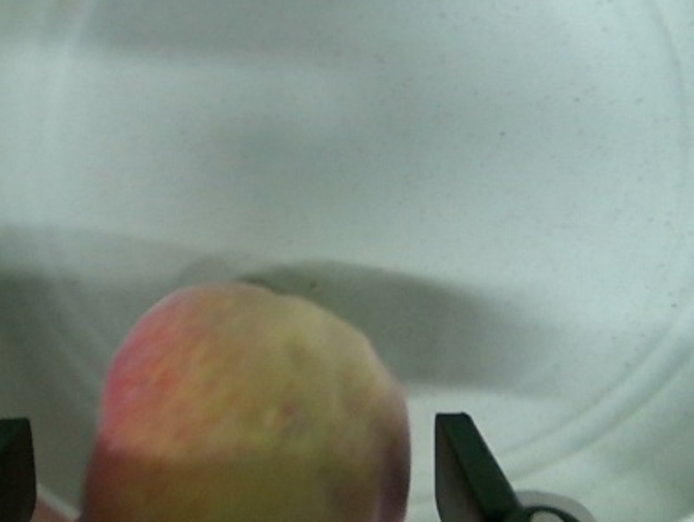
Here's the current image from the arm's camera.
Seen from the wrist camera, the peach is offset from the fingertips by 0.4 cm to the right.
